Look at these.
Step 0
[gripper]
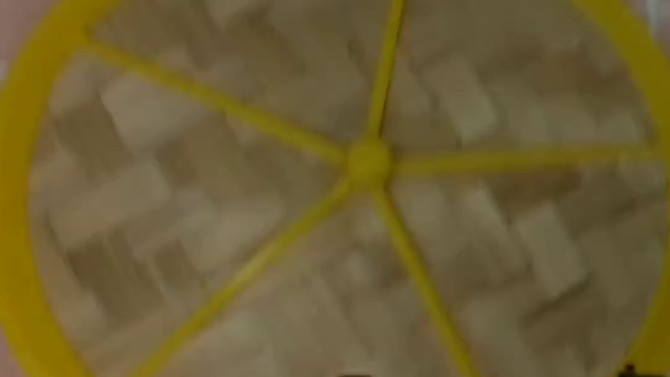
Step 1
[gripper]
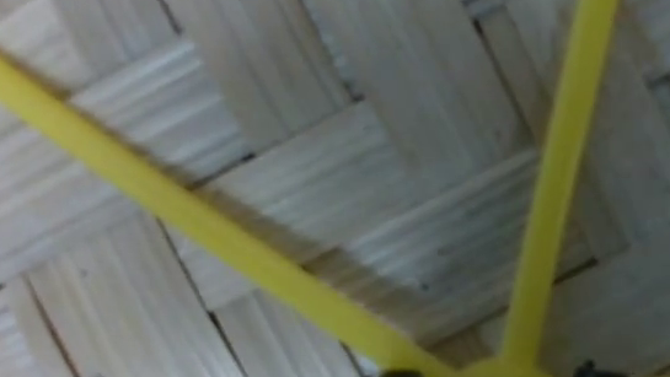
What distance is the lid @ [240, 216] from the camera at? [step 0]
~12.3 in

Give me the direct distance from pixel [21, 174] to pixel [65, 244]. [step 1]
~0.4 in

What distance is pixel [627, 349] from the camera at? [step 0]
~12.2 in

